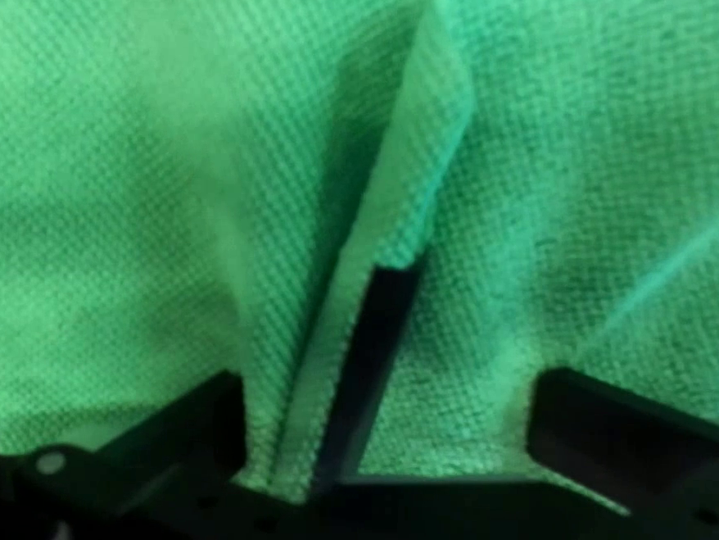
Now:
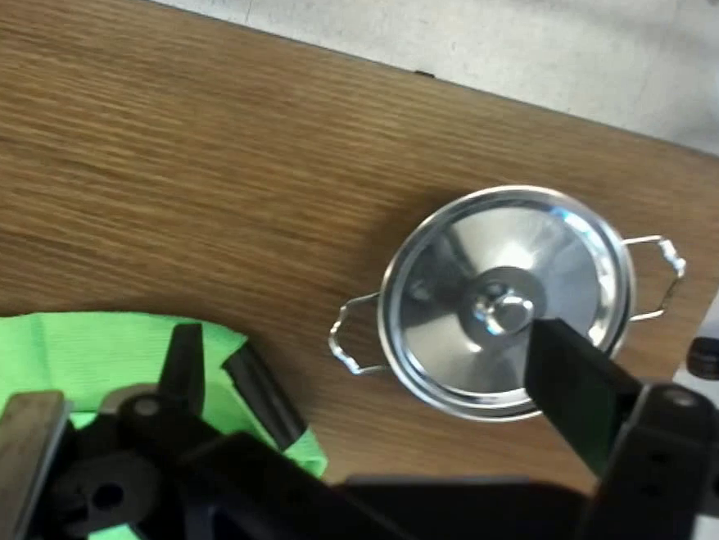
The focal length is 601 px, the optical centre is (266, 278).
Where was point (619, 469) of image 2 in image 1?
on the gripper
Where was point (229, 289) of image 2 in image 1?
out of view
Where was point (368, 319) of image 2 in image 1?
out of view
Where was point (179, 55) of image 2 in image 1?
out of view
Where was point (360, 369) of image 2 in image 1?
out of view
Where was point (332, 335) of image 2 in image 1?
out of view
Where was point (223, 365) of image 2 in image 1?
out of view
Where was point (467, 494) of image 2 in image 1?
on the gripper
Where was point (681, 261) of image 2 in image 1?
out of view
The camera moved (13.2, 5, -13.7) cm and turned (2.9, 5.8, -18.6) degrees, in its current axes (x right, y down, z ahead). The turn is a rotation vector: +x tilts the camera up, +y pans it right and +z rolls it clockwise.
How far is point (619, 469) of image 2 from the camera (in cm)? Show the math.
Same point in image 1: it moves with the camera, so can't triangulate
Depth by eye ≈ 8.4 cm
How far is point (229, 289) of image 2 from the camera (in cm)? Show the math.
Same point in image 1: out of view, so can't triangulate
Depth by eye ≈ 28.2 cm
